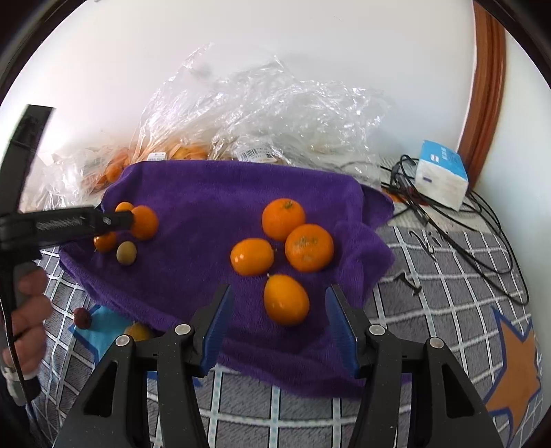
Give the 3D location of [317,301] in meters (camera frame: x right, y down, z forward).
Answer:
(0.031, 0.053, 0.163)

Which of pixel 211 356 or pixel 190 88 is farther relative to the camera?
pixel 190 88

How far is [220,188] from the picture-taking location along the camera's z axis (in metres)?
0.270

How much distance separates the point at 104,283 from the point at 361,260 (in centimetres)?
21.8

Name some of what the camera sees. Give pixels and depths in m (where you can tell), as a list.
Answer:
- grey checked cover [447, 293]: 0.158 m
- small red fruit [83, 317]

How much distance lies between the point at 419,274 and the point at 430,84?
37.8cm

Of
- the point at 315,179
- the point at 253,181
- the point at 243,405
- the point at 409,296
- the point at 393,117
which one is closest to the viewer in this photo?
the point at 243,405

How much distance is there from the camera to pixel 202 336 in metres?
0.070

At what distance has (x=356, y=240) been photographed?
0.536 feet

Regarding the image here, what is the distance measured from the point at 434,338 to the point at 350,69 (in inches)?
15.63

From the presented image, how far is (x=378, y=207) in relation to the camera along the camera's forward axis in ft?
0.747

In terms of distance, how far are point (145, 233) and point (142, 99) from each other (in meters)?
0.333

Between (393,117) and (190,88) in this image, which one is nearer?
(190,88)

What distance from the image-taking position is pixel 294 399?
0.378 ft

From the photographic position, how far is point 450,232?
0.218 m

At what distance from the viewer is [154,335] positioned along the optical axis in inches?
5.35

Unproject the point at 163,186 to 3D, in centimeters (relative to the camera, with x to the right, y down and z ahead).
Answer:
(-17.2, -7.1, 27.7)

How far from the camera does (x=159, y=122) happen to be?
306mm
